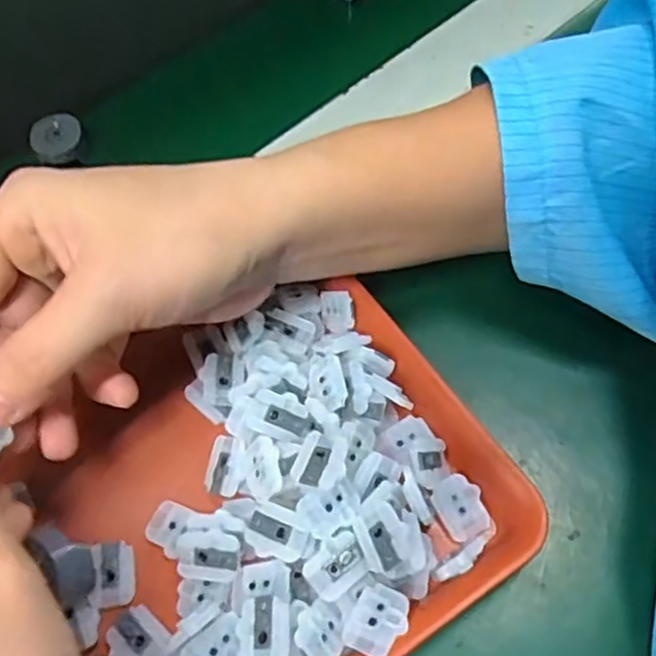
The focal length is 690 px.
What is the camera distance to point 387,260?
26.1cm

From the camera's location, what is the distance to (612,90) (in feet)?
0.81

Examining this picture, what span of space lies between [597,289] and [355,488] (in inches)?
4.60

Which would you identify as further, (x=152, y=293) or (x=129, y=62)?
(x=129, y=62)

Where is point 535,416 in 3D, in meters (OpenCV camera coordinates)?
(0.083, 0.035, 0.273)

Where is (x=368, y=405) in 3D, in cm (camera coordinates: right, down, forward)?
(1.5, 2.9, 25.6)

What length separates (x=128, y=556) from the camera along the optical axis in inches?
9.52

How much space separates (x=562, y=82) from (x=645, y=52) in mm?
36

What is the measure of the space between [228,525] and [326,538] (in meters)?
0.03

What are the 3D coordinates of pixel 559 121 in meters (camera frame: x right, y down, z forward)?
(0.082, -0.073, 0.243)

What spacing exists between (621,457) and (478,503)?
0.06m

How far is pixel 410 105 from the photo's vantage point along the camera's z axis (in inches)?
14.96

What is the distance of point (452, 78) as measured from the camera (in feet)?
1.26

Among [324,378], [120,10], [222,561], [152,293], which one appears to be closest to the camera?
[152,293]

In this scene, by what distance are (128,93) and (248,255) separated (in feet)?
2.99

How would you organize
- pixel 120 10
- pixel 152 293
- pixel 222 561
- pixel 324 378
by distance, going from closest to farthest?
pixel 152 293, pixel 222 561, pixel 324 378, pixel 120 10

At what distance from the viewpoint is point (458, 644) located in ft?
0.76

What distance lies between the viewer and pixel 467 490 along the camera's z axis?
24.8cm

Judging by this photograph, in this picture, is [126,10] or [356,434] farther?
[126,10]

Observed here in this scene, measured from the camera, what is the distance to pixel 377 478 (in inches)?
9.63

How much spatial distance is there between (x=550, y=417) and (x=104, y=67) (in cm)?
91.9

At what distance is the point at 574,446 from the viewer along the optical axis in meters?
0.27

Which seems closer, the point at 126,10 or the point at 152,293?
the point at 152,293
